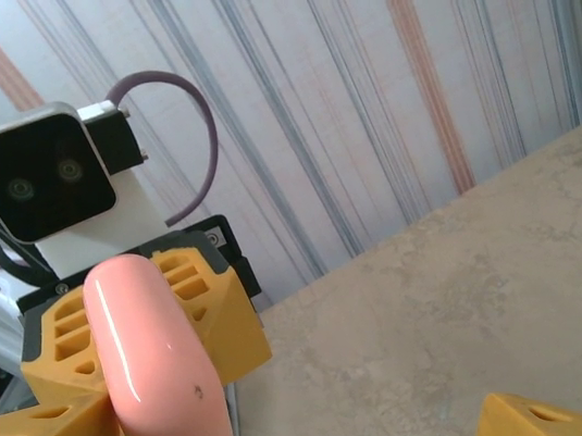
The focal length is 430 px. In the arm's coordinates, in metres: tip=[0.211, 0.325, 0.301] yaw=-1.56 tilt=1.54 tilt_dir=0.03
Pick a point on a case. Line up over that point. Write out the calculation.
Case: pixel (156, 369)
Where the gripper would land: below the picture
Error right in the picture ≈ -0.020 m
Error up in the picture ≈ -0.002 m
Picture right, in the arm's axes = (cos(yaw), sin(yaw)) = (cos(-1.56), sin(-1.56)) = (0.011, -1.000)
Picture up, in the arm's axes = (-sin(yaw), cos(yaw)) = (1.000, 0.011)
Move = error right × picture right + error up × picture up = -0.020 × (0.011, -1.000) + (-0.002) × (1.000, 0.011) = (-0.002, 0.020) m
New position = tip + move = (0.211, 0.325) + (-0.002, 0.020) = (0.209, 0.345) m
Length of the move = √((-0.002)² + 0.020²) = 0.02010 m
Lined up to begin with (within 0.02 m)? 0.02010 ≥ 0.02, so no
